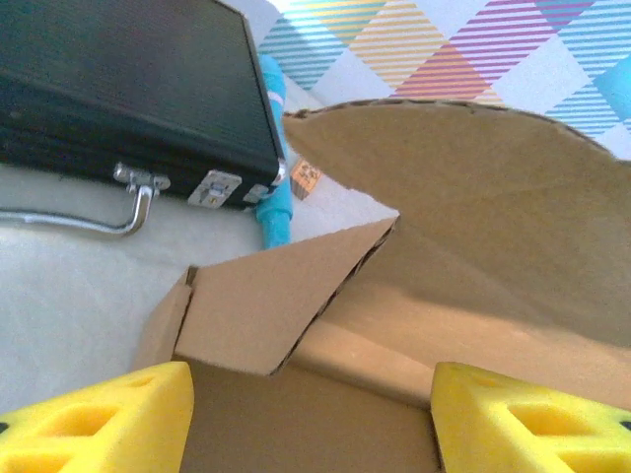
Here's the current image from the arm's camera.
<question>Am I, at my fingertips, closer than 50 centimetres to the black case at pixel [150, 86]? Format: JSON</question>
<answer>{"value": true}</answer>
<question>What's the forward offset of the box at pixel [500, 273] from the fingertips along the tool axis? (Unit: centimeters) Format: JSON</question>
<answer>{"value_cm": 3.2}</answer>
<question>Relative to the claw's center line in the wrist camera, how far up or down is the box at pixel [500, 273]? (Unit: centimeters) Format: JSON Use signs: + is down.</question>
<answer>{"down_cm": -1.2}</answer>
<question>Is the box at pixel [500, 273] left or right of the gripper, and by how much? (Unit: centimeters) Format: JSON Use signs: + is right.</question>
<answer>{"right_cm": 5.7}</answer>
